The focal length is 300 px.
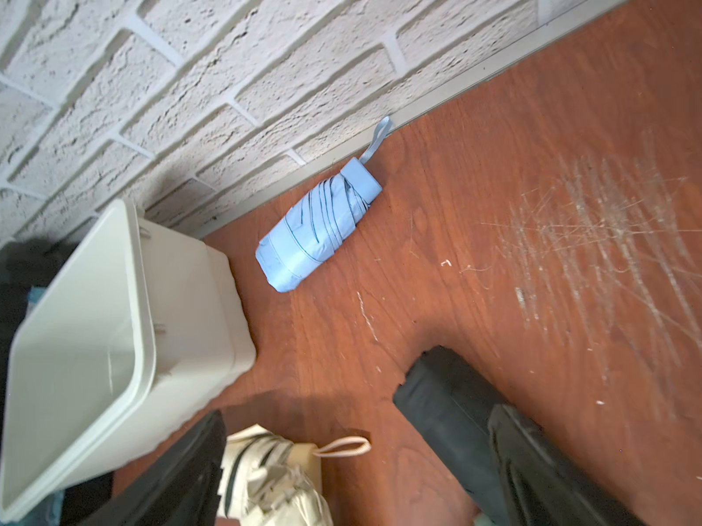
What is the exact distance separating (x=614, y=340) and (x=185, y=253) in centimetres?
42.0

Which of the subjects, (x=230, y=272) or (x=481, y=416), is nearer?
(x=481, y=416)

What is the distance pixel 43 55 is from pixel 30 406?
16.56 inches

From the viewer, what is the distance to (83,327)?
0.456 meters

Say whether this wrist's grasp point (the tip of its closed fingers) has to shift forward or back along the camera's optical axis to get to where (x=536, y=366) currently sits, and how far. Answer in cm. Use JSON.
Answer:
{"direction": "forward", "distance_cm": 12.8}

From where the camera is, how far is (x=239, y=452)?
0.985ft

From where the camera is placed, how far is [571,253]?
225 mm

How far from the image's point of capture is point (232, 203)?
1.569ft

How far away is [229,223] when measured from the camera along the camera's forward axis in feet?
1.507

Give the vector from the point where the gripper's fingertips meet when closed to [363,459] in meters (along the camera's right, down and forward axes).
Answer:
(0.008, 0.124, 0.185)

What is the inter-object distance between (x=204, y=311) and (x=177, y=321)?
0.038 m

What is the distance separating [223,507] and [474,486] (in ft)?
0.704

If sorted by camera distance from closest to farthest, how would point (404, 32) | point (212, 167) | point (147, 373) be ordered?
point (147, 373)
point (404, 32)
point (212, 167)

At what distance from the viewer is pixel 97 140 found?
341 millimetres

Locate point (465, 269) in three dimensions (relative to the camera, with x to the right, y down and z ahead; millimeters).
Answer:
(104, 6, 265)

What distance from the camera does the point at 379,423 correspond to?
0.279 metres

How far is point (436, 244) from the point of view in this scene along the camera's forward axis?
28.3 centimetres

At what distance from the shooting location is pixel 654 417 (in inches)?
7.32

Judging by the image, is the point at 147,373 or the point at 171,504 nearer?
the point at 171,504

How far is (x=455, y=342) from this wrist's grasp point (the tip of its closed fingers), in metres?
0.185

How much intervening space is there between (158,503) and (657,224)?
0.303 m

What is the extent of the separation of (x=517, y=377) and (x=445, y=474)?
0.096 m

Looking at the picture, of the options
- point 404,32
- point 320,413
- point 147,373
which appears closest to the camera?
point 147,373

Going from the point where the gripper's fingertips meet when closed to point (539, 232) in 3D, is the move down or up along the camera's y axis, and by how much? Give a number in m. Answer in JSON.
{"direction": "up", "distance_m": 0.073}

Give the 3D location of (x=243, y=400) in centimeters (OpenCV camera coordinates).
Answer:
(-13.1, 15.7, 36.9)

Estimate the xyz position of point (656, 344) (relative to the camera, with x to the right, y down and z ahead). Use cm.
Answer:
(20.6, 5.1, 19.1)
